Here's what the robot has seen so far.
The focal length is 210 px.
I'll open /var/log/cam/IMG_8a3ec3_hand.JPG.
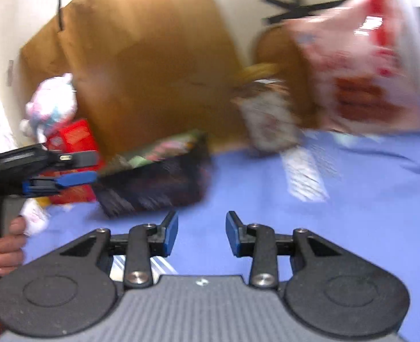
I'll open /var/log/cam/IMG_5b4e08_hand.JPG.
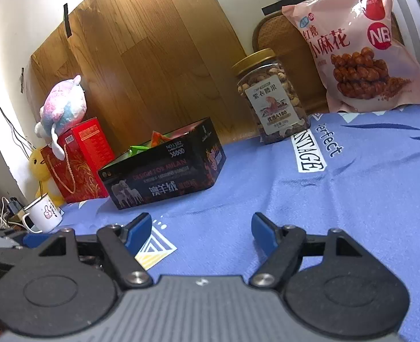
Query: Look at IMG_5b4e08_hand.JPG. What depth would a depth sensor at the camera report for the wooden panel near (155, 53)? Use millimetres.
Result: 418 mm
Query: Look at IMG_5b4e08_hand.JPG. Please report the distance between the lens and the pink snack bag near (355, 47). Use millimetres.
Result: 226 mm
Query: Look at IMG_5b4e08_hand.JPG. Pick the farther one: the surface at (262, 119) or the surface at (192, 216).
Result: the surface at (262, 119)
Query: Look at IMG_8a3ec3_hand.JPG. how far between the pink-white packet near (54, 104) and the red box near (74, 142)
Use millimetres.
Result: 107 mm
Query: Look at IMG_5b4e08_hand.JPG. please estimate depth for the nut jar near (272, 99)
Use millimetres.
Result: 329 mm
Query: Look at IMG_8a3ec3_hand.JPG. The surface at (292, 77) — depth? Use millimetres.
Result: 381 mm
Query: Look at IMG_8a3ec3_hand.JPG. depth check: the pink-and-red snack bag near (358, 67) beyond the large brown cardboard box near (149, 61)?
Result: no
